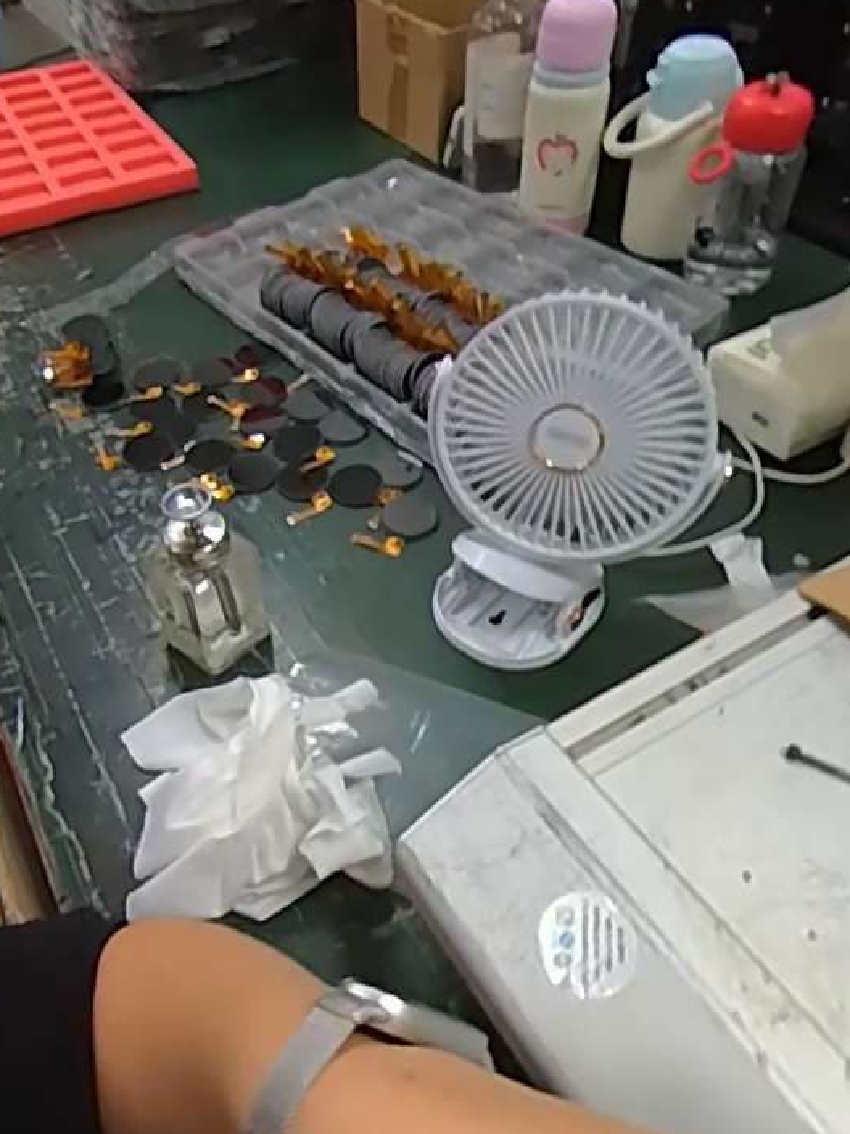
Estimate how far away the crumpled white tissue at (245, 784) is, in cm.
48.3
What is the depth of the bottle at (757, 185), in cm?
79.3
